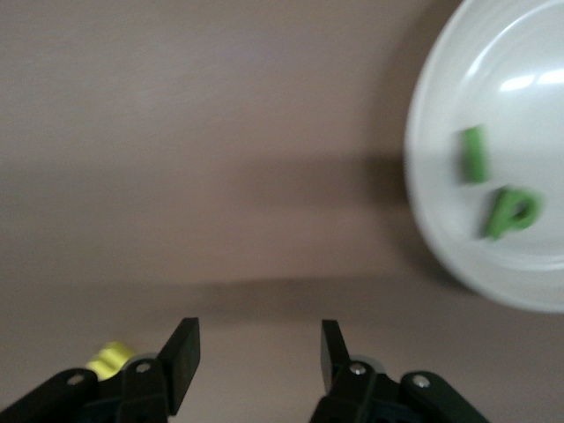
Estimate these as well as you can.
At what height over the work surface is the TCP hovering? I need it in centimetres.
Approximately 5.9 centimetres

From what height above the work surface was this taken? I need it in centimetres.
Approximately 20.2 centimetres

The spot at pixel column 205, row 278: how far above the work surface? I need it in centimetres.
Approximately 0.0 centimetres

